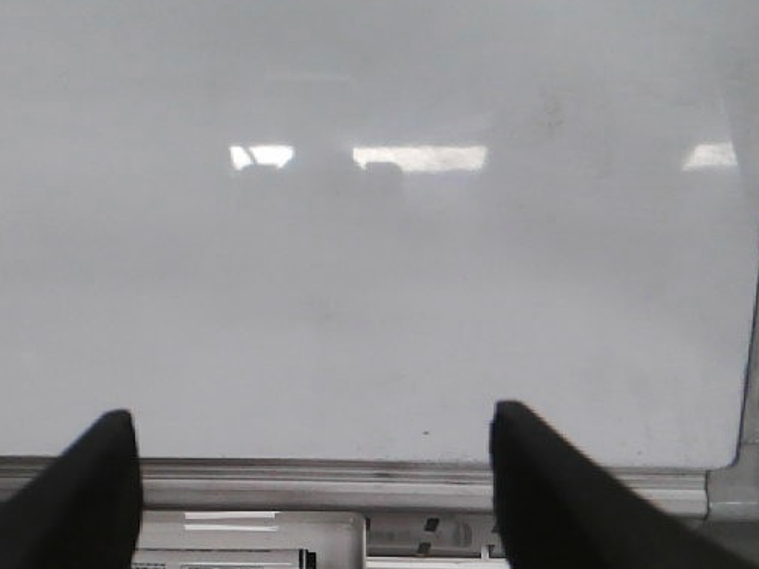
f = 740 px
How far forward is the whiteboard marker near <199, 568>, measured from the fingertips along where the gripper points in cm?
22.8 cm in the pointing direction.
What side-to-side motion aligns the claw with the whiteboard marker near <199, 568> in cm?
6.3 cm left, more or less.
Is it an upward or downward move in the gripper's image to point at the whiteboard marker near <199, 568>?
Down, in the image.
